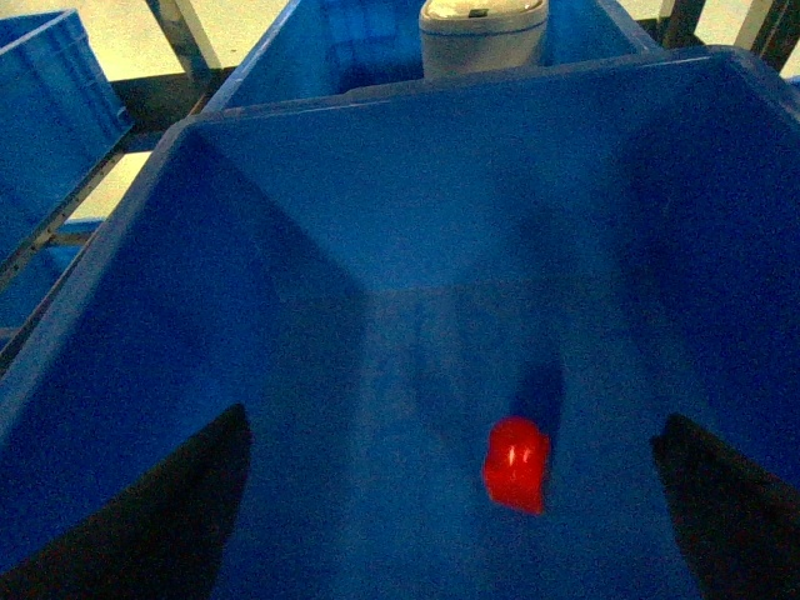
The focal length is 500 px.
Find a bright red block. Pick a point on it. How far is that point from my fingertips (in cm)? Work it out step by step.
Where the fingertips would meet: pixel (454, 423), depth ≈ 10.1 cm
Bright red block: pixel (515, 464), depth ≈ 27.0 cm
Ahead = object depth - fingertip depth = 27.0 - 10.1 = 16.9 cm
Right of the fingertips ≈ 4.8 cm
Down from the fingertips ≈ 6.1 cm
Total distance = √(ahead² + right² + down²) = √(16.9² + 4.8² + 6.1²) = 18.6 cm
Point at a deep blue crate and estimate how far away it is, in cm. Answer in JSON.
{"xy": [314, 250], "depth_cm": 40.1}
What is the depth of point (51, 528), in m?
0.188
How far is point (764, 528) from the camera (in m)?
0.073
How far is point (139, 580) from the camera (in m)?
0.065
